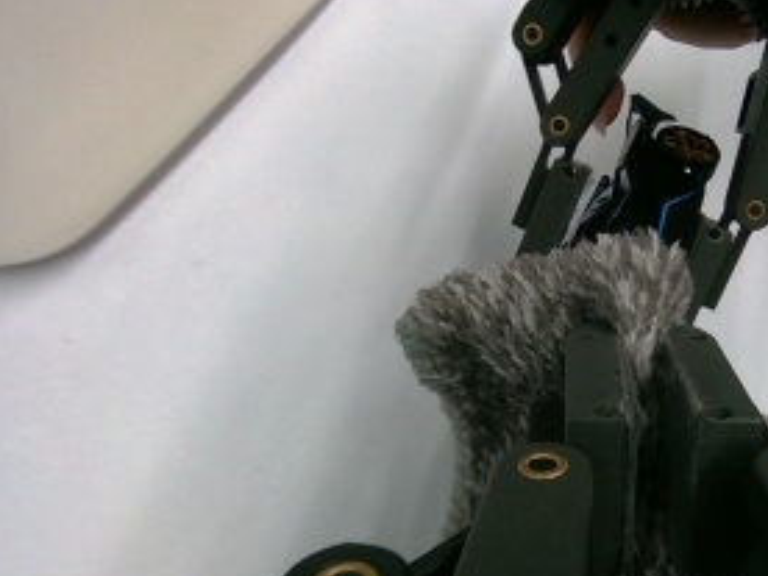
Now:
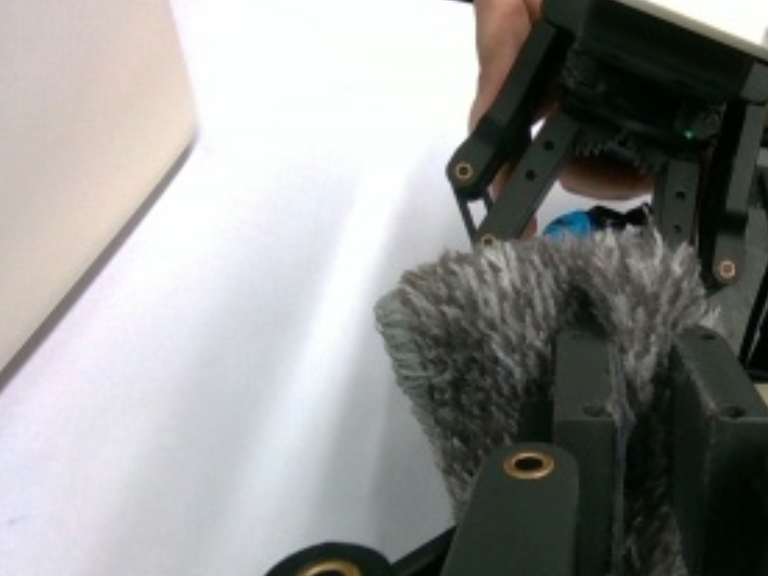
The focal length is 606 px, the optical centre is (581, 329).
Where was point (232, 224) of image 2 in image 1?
[384, 42]
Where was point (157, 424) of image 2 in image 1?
[311, 205]
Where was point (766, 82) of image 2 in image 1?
out of view
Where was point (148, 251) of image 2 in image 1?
[308, 56]
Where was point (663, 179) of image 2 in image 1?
moved
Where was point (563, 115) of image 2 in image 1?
out of view
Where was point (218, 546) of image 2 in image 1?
[362, 318]
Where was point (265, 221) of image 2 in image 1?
[415, 44]
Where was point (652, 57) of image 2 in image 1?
out of view
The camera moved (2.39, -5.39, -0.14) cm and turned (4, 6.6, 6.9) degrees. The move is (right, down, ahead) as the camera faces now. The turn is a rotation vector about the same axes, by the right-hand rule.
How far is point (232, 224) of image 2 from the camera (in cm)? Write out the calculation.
Match in image 1: (384, 42)
Lens distortion: small
With the camera's turn undone = (384, 42) rotated by (-4, -6.6, -6.9) degrees = (279, 110)
Shift in y = 110 − 224 = -114 px
Pixels from centre = 110 − 329 = -219 px
Depth = (focal length × move down − pixels from centre × move ahead) ÷ shift = (606 × (-5.39) − (-219) × (-0.14)) ÷ (-114) = (-3266.34 − 30.66) ÷ (-114) = -3297 ÷ (-114) = 28.9 cm
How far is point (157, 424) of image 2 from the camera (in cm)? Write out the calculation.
Match in image 1: (311, 205)
Lens distortion: small
With the camera's turn undone = (311, 205) rotated by (-4, -6.6, -6.9) degrees = (214, 281)
Shift in y = 281 − 424 = -143 px
Pixels from centre = 281 − 329 = -48 px
Depth = (focal length × move down − pixels from centre × move ahead) ÷ shift = (606 × (-5.39) − (-48) × (-0.14)) ÷ (-143) = (-3266.34 − 6.72) ÷ (-143) = -3273.06 ÷ (-143) = 22.9 cm
